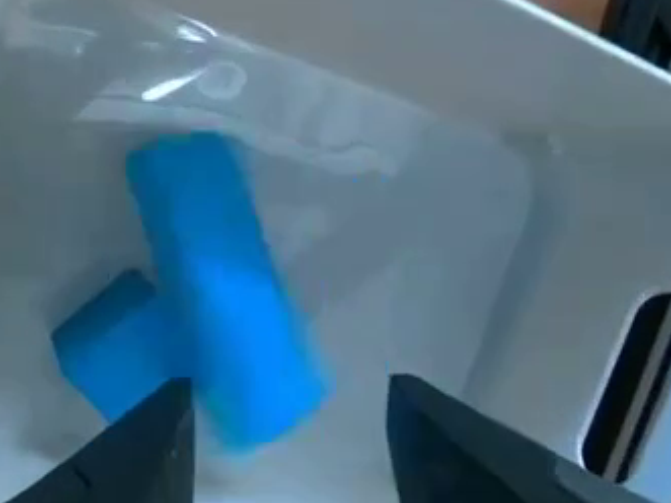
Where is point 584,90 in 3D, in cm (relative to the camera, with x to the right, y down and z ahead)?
(5.7, -3.7, 16.7)

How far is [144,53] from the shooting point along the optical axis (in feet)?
0.564

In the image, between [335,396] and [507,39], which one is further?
[335,396]

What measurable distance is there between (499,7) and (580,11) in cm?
13.0

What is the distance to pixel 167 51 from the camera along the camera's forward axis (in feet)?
0.572

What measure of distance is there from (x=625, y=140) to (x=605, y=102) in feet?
0.089

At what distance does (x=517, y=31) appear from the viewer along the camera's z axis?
0.454ft

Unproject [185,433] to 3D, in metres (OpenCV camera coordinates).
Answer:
(-0.021, 0.025, 0.087)

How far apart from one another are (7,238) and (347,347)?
0.113 meters

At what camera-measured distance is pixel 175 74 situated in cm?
17.7

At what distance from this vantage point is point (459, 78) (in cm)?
18.3

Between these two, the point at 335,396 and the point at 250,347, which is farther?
the point at 335,396

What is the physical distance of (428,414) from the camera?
9.0 centimetres

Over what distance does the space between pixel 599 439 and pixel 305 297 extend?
11.2cm

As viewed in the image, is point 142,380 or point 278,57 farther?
point 278,57

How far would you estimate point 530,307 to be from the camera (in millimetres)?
236

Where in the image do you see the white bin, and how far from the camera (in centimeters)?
(609, 187), 21.5 centimeters

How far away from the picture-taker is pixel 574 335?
21.8 centimetres
